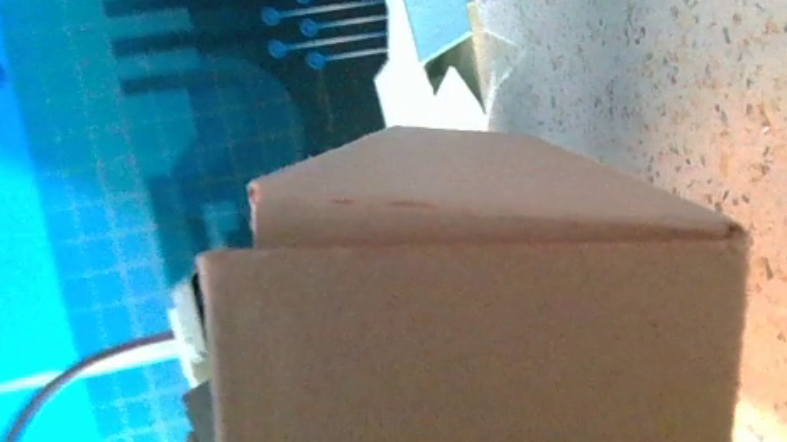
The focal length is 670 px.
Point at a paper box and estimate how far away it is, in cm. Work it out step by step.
Location: (474, 331)
Edges: (214, 388), (735, 388)
Size in pixels = 735 − 214 = 521 px
Actual size ≈ 4.2 cm
Depth = focal length × actual size ÷ size in pixels = 670 × 4.2 ÷ 521 = 5.4 cm
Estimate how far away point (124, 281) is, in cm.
71.9
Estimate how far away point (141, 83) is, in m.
0.71
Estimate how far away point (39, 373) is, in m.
0.71
